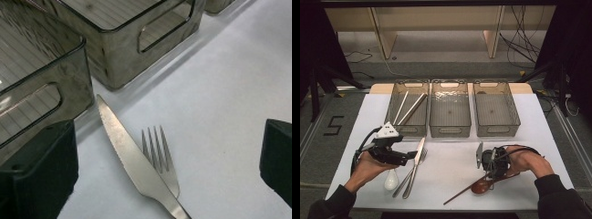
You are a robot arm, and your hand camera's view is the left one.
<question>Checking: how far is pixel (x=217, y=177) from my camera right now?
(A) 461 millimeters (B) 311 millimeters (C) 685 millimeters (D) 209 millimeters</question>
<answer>D</answer>
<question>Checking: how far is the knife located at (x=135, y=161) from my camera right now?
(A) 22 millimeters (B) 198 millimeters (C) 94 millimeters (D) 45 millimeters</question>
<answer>B</answer>
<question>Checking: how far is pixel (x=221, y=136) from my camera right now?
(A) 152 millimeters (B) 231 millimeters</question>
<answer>B</answer>
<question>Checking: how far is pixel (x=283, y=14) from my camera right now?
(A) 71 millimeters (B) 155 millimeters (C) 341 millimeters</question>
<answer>C</answer>
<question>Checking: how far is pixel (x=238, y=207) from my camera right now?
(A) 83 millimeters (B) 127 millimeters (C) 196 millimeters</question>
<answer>C</answer>
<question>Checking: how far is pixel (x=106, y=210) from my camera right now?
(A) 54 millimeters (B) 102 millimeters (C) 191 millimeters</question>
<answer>C</answer>
